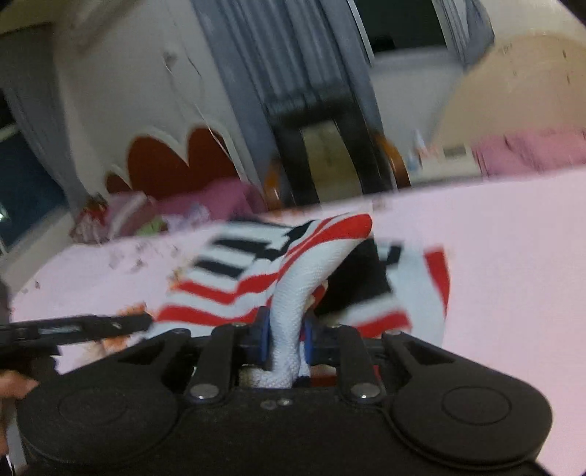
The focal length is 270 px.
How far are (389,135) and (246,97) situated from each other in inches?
32.03

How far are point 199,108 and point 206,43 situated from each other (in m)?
0.43

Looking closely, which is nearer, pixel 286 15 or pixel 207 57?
pixel 286 15

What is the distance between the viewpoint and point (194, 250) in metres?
0.41

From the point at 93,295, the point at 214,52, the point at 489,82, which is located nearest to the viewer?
the point at 93,295

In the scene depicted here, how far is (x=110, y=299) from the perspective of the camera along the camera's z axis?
37.4 cm

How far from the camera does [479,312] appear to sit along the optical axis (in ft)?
0.55

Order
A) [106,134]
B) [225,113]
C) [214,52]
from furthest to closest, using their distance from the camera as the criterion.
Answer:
1. [106,134]
2. [225,113]
3. [214,52]

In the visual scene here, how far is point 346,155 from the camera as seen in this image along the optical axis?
3.950ft

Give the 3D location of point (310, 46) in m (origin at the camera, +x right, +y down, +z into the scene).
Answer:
(0.107, -0.987, 1.062)

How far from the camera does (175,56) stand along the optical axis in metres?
1.29

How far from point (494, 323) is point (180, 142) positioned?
186.6 centimetres

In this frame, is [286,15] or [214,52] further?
[214,52]

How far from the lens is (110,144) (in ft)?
5.76

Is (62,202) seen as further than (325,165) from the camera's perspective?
Yes

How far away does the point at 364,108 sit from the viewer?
1.16m

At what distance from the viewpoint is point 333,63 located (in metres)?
1.11

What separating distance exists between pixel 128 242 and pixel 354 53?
4.079ft

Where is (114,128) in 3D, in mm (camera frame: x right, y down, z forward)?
(-1378, -946, 1672)

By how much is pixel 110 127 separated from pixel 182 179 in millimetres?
851

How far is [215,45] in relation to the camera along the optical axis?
3.744 feet

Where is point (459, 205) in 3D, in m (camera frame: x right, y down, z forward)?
(0.205, -0.052, 0.280)

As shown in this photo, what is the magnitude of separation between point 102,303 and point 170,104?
1.60m
